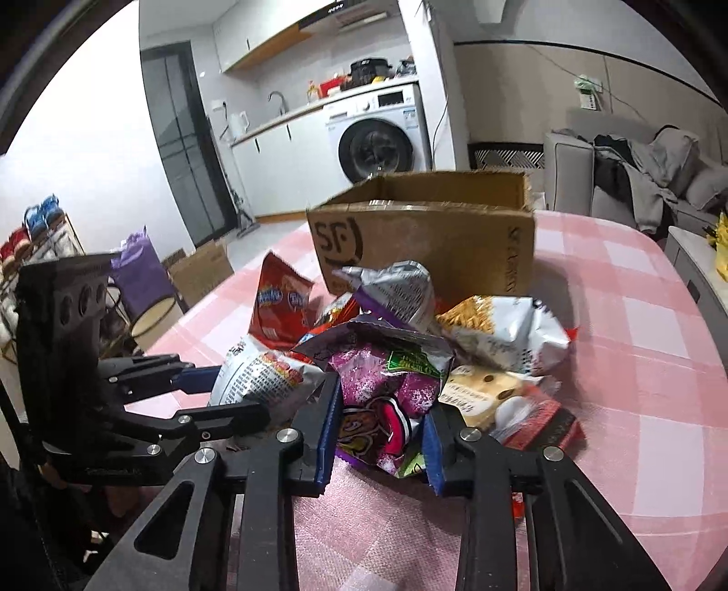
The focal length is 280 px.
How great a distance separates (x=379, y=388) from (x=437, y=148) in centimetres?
177.7

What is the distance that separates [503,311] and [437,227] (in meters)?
0.083

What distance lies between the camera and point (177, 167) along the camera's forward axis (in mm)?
1831

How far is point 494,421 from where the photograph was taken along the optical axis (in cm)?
14.1

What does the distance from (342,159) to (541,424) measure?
1.971 meters

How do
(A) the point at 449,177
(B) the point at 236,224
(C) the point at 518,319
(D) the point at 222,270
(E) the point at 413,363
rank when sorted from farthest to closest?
(B) the point at 236,224 > (D) the point at 222,270 > (A) the point at 449,177 > (C) the point at 518,319 > (E) the point at 413,363

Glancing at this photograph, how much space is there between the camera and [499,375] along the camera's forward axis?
0.169 meters

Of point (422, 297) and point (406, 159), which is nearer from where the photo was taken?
point (422, 297)

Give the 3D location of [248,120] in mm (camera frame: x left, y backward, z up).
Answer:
(1333, -2154, 2029)

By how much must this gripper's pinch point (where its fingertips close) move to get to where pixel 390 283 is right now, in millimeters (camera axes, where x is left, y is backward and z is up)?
(-8, -60, 58)

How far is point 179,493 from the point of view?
4.9cm

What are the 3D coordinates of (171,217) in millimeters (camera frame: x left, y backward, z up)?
(1348, -1389, 643)

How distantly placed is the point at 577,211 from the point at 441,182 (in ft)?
3.965

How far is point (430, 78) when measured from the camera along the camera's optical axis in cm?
117.6

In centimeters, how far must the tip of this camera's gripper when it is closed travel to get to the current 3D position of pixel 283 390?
7.4

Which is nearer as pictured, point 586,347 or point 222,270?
point 586,347

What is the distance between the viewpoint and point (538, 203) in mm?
1633

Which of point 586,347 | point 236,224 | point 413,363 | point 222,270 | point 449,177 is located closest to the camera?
point 413,363

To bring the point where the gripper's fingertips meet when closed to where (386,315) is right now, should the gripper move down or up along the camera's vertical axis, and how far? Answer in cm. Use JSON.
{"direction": "up", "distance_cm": 3.6}

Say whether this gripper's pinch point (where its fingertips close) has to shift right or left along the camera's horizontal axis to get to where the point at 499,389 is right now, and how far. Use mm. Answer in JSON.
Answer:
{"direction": "right", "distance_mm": 75}

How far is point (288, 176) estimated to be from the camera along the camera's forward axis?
214.4 cm

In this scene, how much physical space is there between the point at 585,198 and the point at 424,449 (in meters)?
1.477

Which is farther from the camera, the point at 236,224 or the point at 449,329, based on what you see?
the point at 236,224

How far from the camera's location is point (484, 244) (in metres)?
0.197

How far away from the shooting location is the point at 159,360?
0.588 ft

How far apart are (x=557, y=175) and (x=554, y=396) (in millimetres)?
1325

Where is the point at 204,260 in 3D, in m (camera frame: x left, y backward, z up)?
(0.950, -1.315, 0.302)
